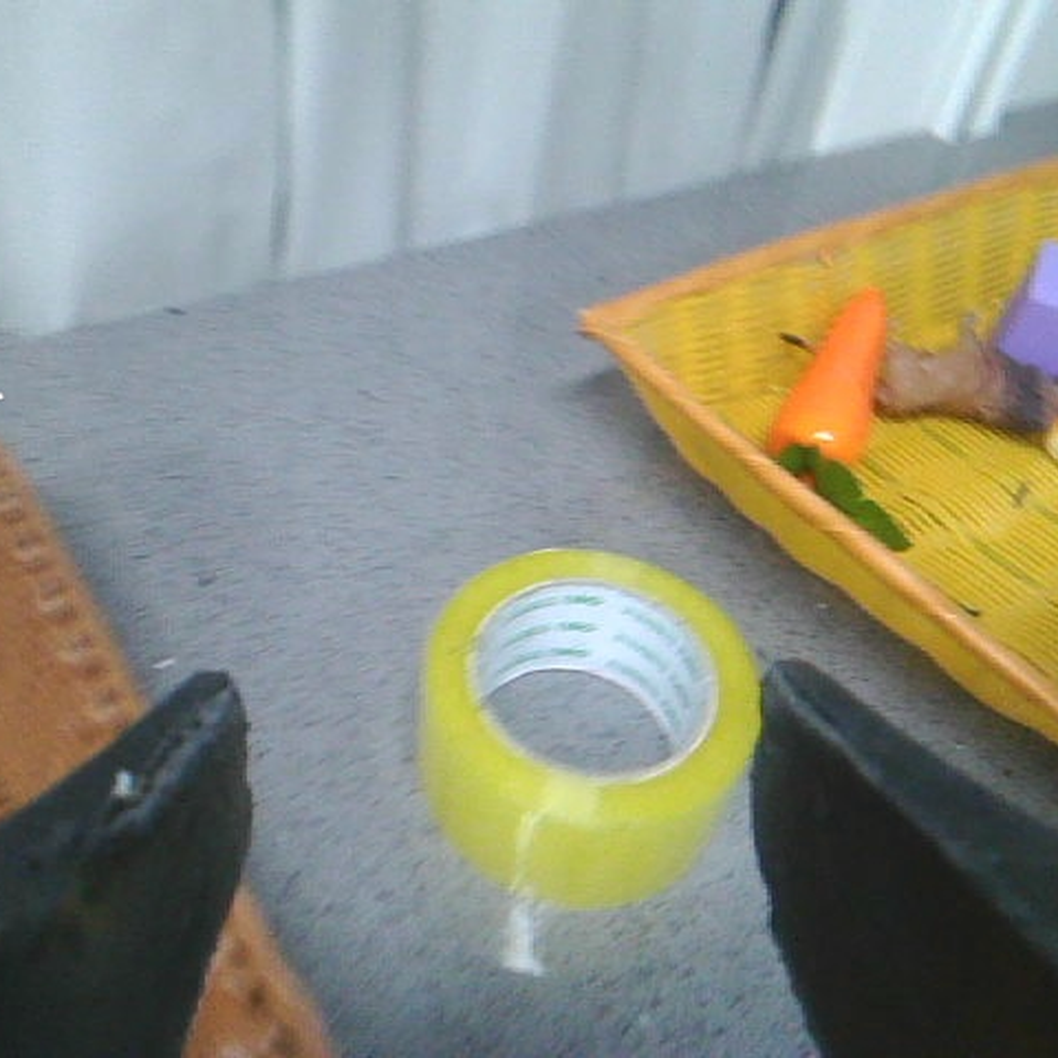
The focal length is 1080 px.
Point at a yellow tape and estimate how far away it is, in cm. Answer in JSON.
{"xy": [578, 838], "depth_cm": 32.2}
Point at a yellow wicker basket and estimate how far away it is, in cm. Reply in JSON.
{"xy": [1043, 585], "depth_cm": 46.3}
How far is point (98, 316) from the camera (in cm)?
53.2
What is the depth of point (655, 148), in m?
0.69
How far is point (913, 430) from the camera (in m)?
0.53
